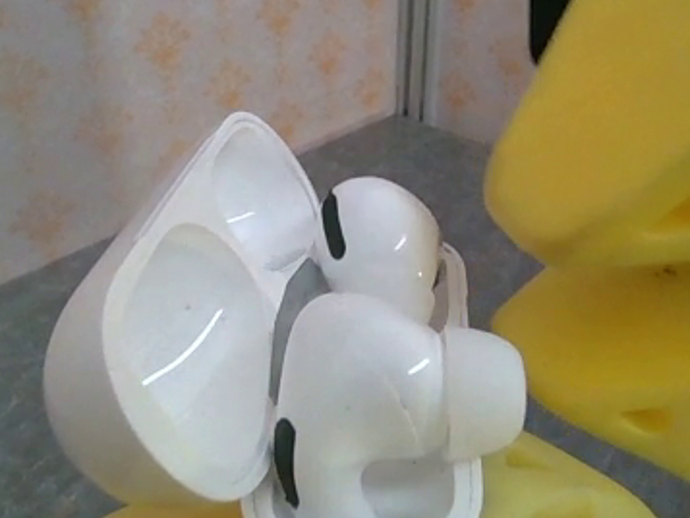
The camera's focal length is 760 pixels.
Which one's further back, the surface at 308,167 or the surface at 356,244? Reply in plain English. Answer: The surface at 308,167, I'd say.
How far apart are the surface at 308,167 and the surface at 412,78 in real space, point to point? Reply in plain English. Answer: 215 millimetres or so.
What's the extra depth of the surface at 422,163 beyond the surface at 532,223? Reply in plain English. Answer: 759 millimetres behind.
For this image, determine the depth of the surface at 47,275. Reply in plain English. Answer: Close to 649 millimetres.
